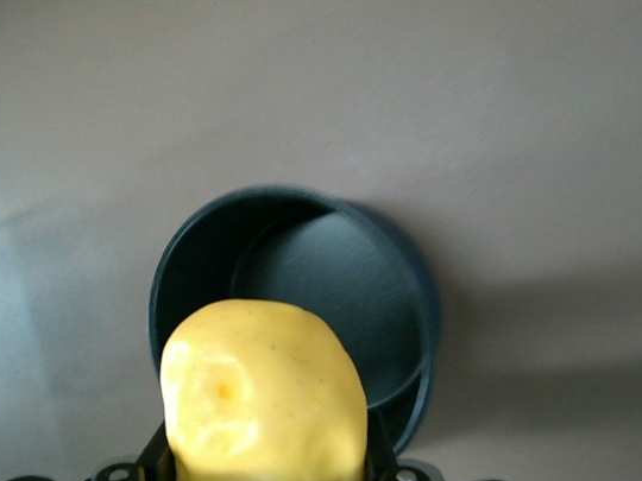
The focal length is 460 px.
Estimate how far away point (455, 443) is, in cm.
29.7
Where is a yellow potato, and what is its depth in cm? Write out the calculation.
Pixel: (264, 400)
Edge pixels: (167, 424), (365, 424)
Apparent size = 365 - 167 = 198 px
True size: about 5.7 cm
Depth = focal length * true size / apparent size = 460 * 5.7 / 198 = 13.2 cm
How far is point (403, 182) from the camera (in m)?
0.292
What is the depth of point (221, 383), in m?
0.125
